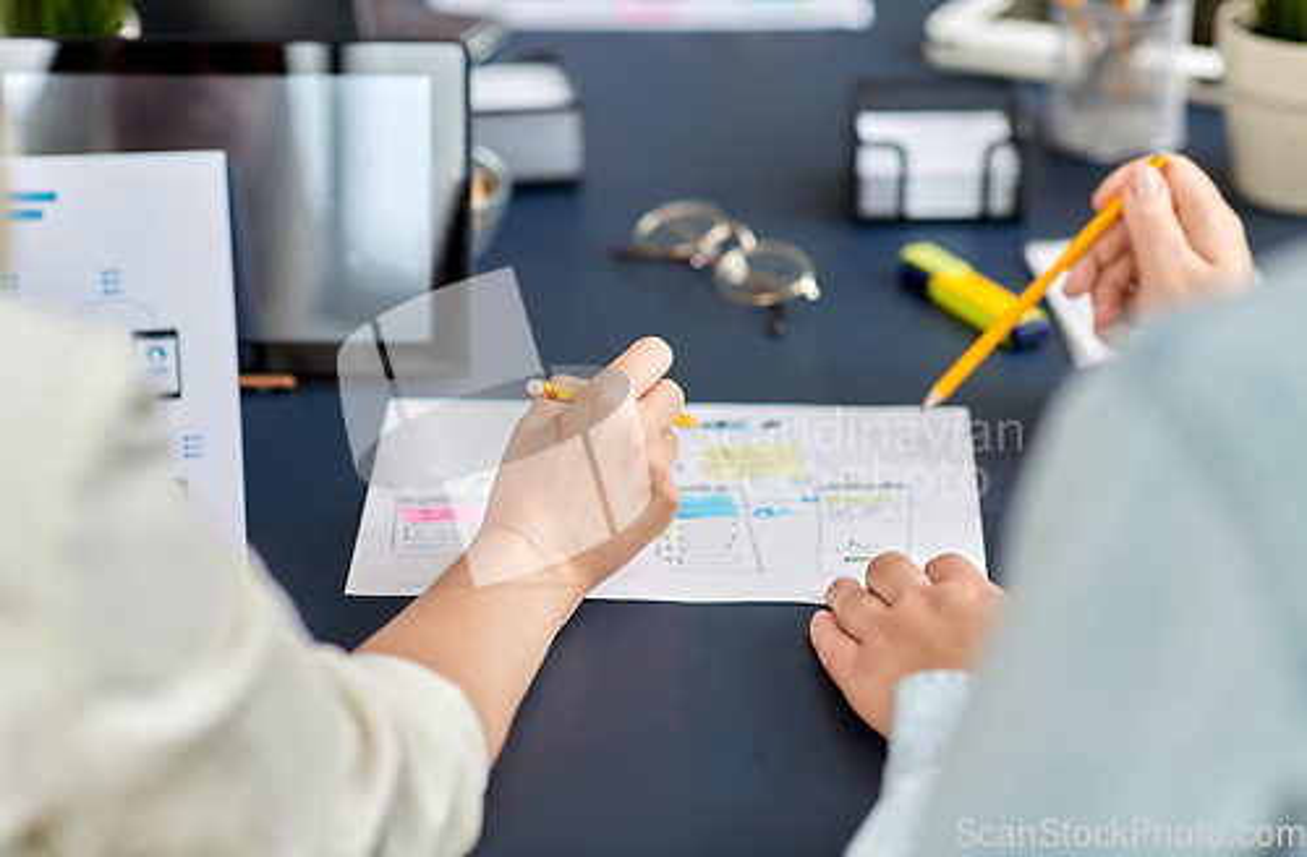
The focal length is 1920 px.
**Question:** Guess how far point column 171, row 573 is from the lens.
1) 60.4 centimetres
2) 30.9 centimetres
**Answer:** 1

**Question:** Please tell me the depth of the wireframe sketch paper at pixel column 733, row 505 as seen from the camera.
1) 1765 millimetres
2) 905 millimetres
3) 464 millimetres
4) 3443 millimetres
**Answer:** 2

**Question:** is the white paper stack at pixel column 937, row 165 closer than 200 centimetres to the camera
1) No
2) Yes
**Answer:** 2

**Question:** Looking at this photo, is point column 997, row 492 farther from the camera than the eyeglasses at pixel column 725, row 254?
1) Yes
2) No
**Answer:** 2

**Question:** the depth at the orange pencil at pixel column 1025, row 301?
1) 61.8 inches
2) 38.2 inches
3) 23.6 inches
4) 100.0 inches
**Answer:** 2

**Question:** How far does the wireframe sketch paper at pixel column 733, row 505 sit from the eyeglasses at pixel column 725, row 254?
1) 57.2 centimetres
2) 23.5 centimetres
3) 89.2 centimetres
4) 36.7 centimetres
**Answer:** 2

